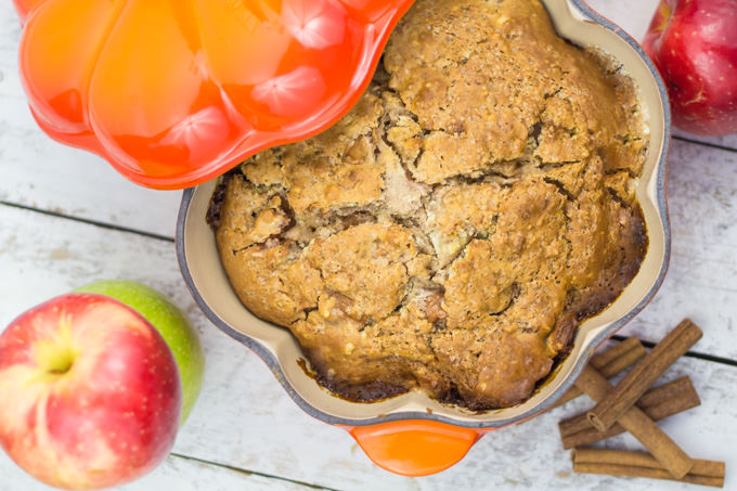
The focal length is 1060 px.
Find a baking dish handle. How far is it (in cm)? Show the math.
Pixel: (414, 444)
Endpoints: (356, 440), (472, 446)
Apparent span = √((472 − 356)² + (446 − 440)²) = 116 px
Physical span ≈ 5.4 cm
Distance from the camera = focal length × physical span / apparent span = 1060 × 5.4 / 116 = 49.3 cm
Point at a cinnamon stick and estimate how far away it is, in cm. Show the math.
Pixel: (644, 466)
Endpoints: (571, 457), (723, 476)
Apparent span = √((723 − 571)² + (476 − 457)²) = 153 px
Physical span ≈ 8.3 cm
Distance from the camera = focal length × physical span / apparent span = 1060 × 8.3 / 153 = 57.5 cm
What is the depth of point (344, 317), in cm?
49.2
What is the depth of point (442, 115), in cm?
47.4
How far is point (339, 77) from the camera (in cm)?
44.5
